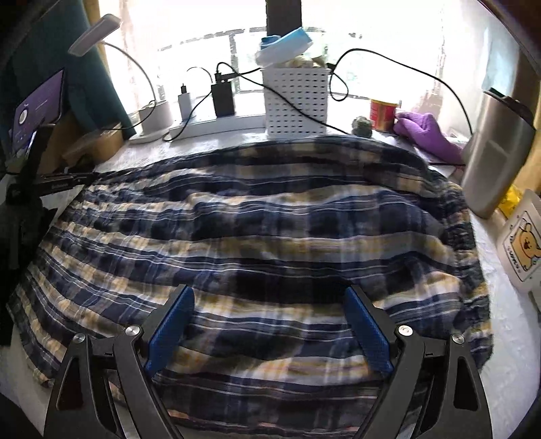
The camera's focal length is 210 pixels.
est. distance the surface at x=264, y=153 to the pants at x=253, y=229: 78 millimetres.
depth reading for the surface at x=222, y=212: 151 millimetres.
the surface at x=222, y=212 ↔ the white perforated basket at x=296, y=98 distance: 208 millimetres.
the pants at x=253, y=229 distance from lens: 137 millimetres.
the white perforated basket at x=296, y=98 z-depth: 244 millimetres.
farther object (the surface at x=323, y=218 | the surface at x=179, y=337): The surface at x=323, y=218.
